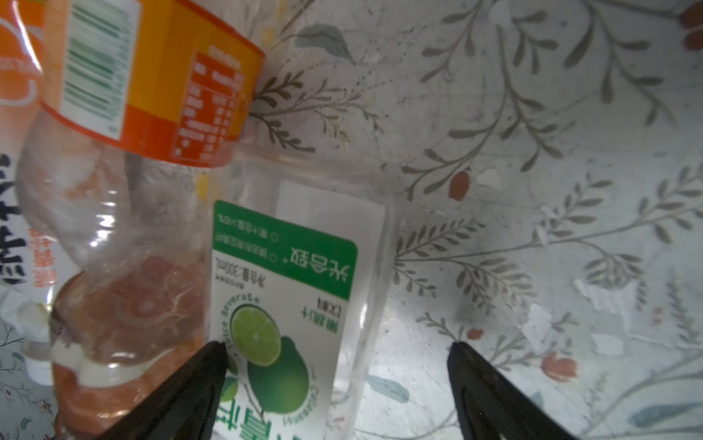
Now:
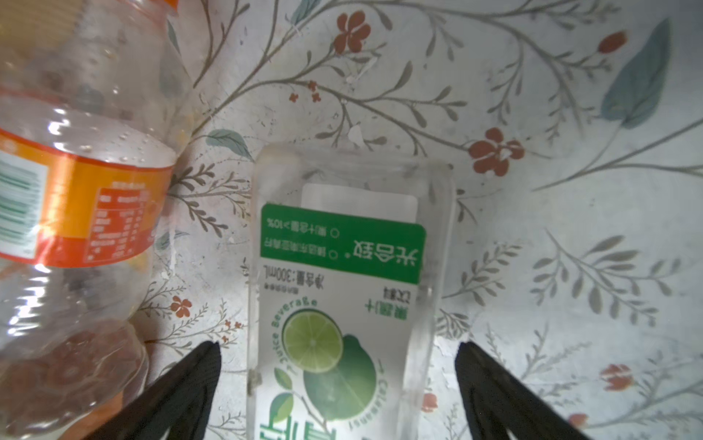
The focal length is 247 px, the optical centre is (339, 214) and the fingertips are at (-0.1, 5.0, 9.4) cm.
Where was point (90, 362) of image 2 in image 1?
[167, 298]
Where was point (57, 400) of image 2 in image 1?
[140, 330]
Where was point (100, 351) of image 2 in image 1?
[174, 288]
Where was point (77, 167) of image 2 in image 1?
[175, 11]
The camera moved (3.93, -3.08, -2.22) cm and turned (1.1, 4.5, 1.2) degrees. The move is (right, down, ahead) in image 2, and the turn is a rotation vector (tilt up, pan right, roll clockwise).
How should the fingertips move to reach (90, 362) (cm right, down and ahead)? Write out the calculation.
Same point in image 1: (167, 298)
Lens distortion: small, but non-square pixels can throw off triangulation
Estimated depth ≈ 11.0 cm
Right of the camera ≈ -11.1 cm
Down from the camera ≈ 6.2 cm
Offset = (right, down, depth) - fingertips = (-11.1, 6.2, 11.0) - (-0.1, 5.0, 9.4) = (-11.0, 1.2, 1.6) cm
If I closed now, would that point be between the fingertips? no
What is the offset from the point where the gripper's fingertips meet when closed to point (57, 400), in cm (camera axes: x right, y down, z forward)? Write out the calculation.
Same point in image 1: (140, 330)
Lens distortion: small, but non-square pixels can throw off triangulation
Estimated depth ≈ 10.3 cm
Right of the camera ≈ -11.8 cm
Down from the camera ≈ 7.3 cm
Offset = (right, down, depth) - fingertips = (-11.8, 7.3, 10.3) - (-0.1, 5.0, 9.4) = (-11.7, 2.3, 0.9) cm
If I closed now, would that point be between the fingertips? no
